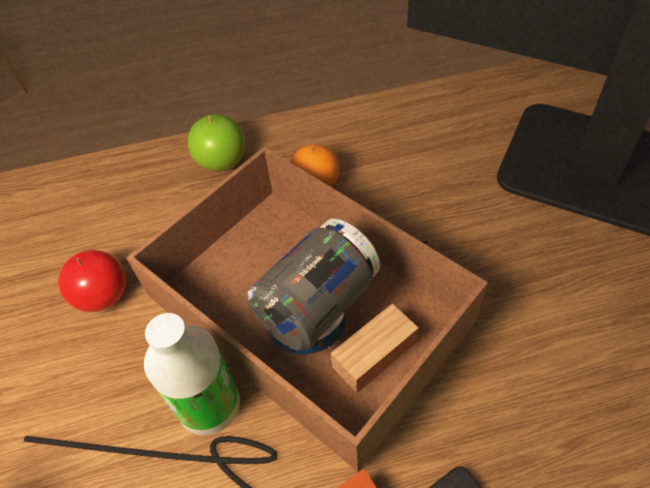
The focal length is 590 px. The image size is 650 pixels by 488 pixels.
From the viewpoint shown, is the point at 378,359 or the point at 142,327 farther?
the point at 142,327

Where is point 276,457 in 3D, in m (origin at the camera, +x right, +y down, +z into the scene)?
(-0.045, 0.196, 0.546)

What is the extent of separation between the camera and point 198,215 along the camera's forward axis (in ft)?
2.140

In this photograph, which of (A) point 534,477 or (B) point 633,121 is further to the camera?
(B) point 633,121

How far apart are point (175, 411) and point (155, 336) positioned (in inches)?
4.13

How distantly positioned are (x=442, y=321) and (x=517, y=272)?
110mm

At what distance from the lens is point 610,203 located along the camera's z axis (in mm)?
689

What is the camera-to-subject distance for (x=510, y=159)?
741 mm

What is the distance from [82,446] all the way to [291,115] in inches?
19.25

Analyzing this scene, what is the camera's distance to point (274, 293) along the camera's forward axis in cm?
51.8

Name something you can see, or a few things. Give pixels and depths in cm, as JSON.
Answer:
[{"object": "jar", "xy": [314, 284], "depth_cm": 52.7}, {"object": "monitor", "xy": [637, 71], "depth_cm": 58.6}, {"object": "bottle", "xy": [191, 375], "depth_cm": 48.0}]

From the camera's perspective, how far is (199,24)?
2547 millimetres

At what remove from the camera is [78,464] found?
561mm

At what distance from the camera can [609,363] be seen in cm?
58.3

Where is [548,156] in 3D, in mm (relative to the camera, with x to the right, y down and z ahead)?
(284, -111, 740)

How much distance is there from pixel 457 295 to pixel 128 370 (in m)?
0.347

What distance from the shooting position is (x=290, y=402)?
0.535 m
